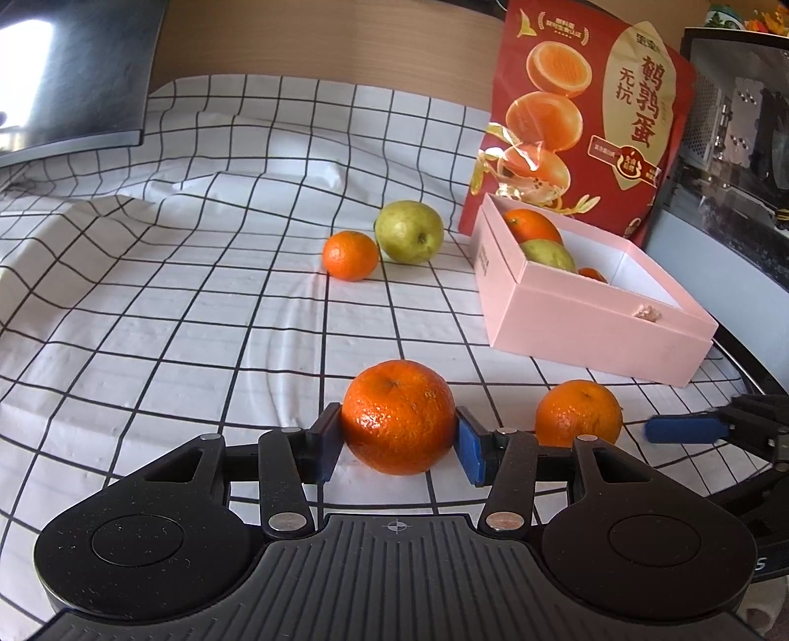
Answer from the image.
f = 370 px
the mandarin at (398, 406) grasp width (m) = 0.041
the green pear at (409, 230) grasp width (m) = 0.060
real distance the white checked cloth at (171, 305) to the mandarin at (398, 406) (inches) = 7.1
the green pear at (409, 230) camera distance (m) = 0.299
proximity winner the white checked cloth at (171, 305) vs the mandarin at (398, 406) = mandarin
